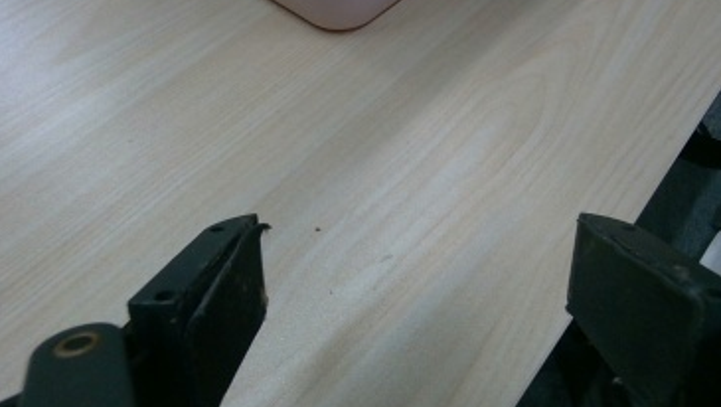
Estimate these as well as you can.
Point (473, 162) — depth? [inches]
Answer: 6.3in
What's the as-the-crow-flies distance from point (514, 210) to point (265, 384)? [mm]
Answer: 99mm
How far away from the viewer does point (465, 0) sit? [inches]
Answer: 8.3in
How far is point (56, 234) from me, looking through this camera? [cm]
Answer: 15.9cm
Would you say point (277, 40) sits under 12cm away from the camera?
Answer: no
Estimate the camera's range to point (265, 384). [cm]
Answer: 12.6cm
